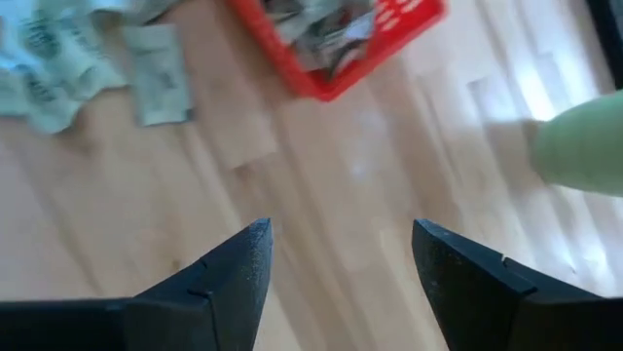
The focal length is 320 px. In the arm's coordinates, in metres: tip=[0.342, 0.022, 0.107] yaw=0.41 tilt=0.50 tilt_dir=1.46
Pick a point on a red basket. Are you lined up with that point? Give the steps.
Red basket: at (405, 18)
Going straight down, the gripper lands at: (286, 214)
Gap right in the picture ≈ 0.078 m
Gap up in the picture ≈ 0.140 m
Picture right, in the arm's axes = (cos(yaw), sin(yaw)) = (cos(0.41), sin(0.41)) = (0.917, 0.399)
Picture up, in the arm's axes = (-sin(yaw), cos(yaw)) = (-0.399, 0.917)
Move = gap right × picture right + gap up × picture up = 0.078 × (0.917, 0.399) + 0.140 × (-0.399, 0.917) = (0.016, 0.160) m
Target = tip + move = (0.342, 0.022) + (0.016, 0.160) = (0.358, 0.182) m
Distance to move = √(0.016² + 0.160²) = 0.161 m
Lined up (within 0.02 m)? 0.161 ≥ 0.02, so no
